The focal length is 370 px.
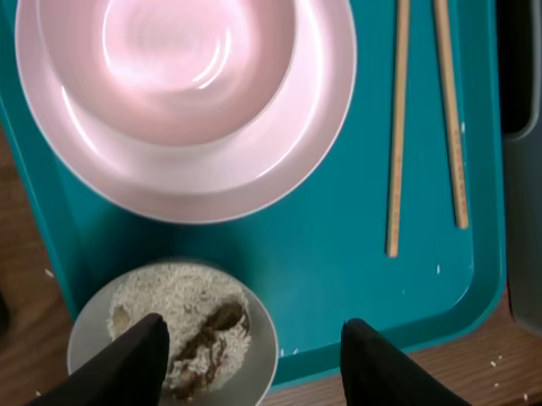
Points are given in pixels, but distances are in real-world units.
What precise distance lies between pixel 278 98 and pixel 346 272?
132 mm

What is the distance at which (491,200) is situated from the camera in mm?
267

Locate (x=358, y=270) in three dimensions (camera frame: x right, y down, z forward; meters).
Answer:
(0.064, 0.049, 0.270)

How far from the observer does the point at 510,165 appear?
26.6 cm

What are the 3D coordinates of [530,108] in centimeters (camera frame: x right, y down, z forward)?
(16.6, -6.1, 24.0)

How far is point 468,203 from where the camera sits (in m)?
0.277

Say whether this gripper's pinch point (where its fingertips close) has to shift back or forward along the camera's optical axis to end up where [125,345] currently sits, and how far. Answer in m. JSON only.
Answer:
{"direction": "back", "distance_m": 0.023}

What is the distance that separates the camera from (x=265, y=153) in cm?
23.2

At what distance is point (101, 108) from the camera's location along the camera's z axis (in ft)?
0.574

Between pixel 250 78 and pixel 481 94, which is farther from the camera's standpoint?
pixel 481 94

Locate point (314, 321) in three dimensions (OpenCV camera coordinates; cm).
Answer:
(3.2, 8.8, 27.3)

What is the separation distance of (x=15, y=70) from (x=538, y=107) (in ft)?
1.039

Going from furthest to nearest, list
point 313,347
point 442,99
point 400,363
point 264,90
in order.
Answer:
1. point 313,347
2. point 442,99
3. point 264,90
4. point 400,363

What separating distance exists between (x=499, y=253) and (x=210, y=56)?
0.804ft

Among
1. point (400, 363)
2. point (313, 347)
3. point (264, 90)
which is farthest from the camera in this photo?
point (313, 347)

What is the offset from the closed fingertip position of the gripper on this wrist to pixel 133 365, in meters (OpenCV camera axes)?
(-0.022, -0.003, -0.026)

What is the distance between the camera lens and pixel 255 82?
0.221 meters

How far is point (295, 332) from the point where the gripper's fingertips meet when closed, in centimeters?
18.8

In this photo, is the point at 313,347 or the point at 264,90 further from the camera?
the point at 313,347

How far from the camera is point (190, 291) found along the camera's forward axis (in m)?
0.236

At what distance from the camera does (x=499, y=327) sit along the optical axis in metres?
0.308

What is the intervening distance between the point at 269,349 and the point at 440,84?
20.9 centimetres

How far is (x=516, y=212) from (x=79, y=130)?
11.83 inches

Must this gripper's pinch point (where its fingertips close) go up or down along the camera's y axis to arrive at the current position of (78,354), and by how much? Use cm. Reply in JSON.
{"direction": "down", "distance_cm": 5.3}

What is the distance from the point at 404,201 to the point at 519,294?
0.126m

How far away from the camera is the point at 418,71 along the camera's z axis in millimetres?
248

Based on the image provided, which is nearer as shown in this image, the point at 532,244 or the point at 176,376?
the point at 176,376
